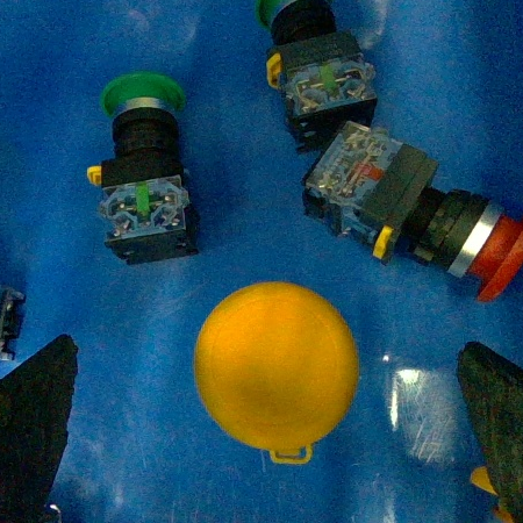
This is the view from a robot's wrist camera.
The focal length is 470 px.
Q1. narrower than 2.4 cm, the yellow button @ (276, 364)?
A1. No.

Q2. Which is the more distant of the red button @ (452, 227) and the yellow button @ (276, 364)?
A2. I'd go with the red button.

